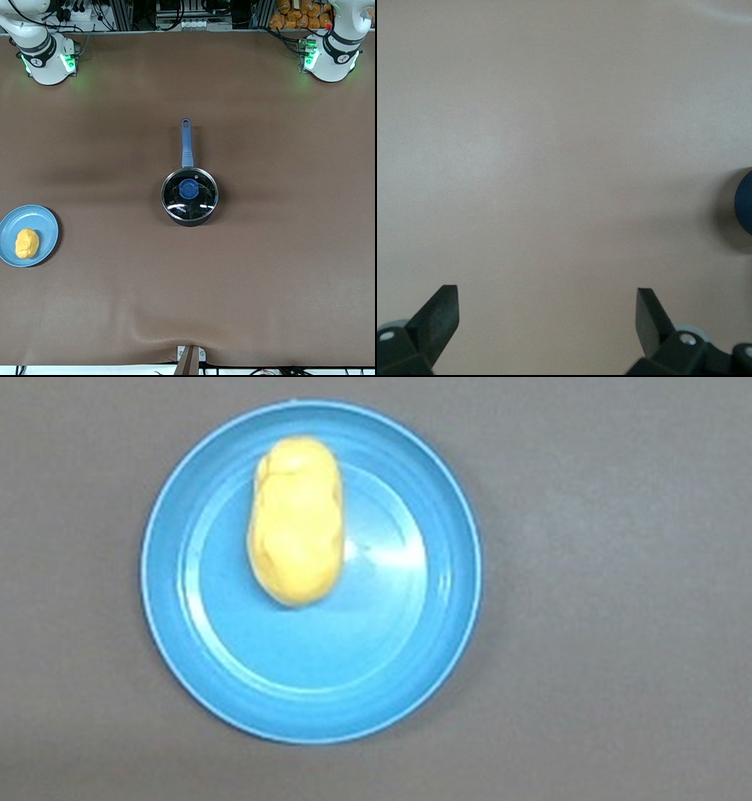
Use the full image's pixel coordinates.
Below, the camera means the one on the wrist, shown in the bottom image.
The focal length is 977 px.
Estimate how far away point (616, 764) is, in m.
0.592
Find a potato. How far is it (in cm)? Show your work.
Location: (295, 521)
Endpoints: (295, 439), (295, 605)
Span in the image = 605 - 439 = 166 px
Physical span ≈ 9.1 cm
Distance = focal length × physical span / span in the image = 977 × 9.1 / 166 = 53.6 cm
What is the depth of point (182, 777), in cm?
60.0
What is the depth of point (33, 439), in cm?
58.6
